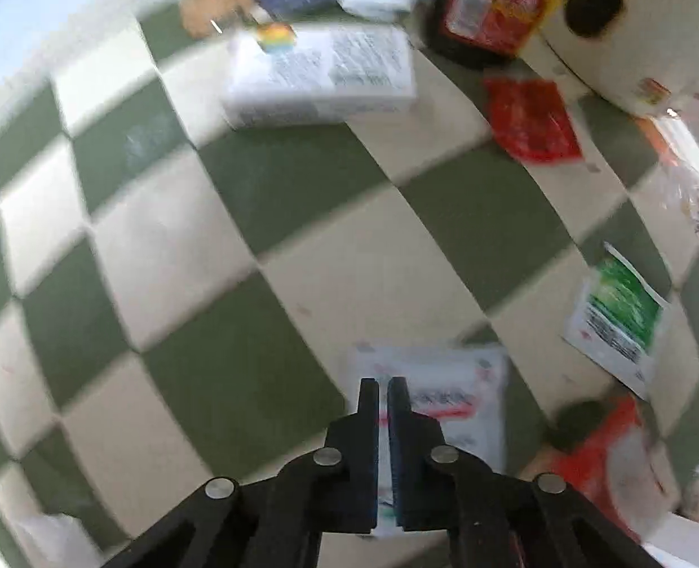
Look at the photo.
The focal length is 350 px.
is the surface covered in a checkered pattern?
Yes, it has a checkered pattern of dark green and off-white.
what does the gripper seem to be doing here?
Probably reaching to pick up a white packet
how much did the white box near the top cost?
Can't tell the price of the box from this photo.
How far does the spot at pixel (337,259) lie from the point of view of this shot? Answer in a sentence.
The picture puts the spot at pixel (337,259) at a depth of 175 mm.
